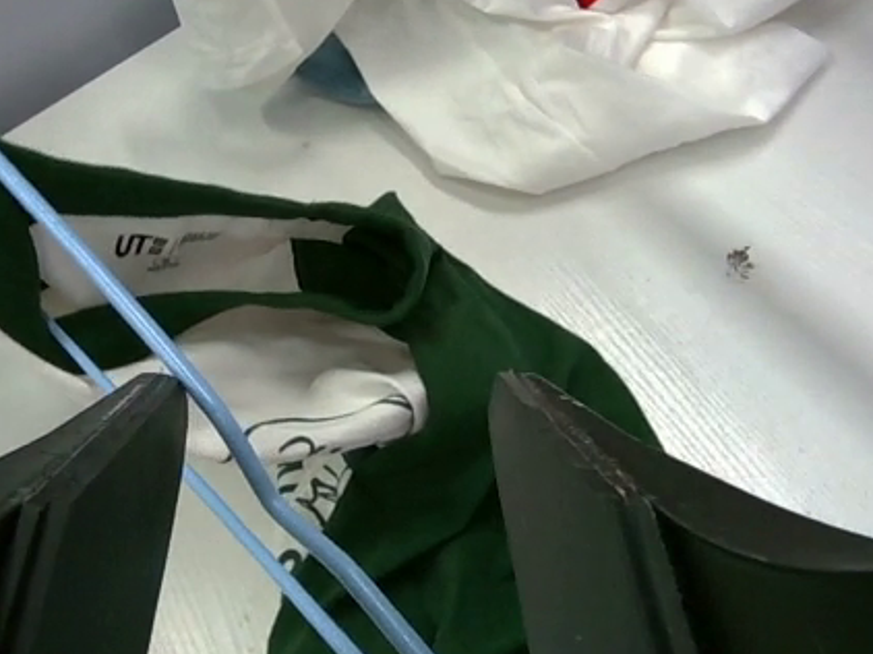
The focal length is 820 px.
finger-to-t-shirt at pixel (x=447, y=321) gap (cm) = 18
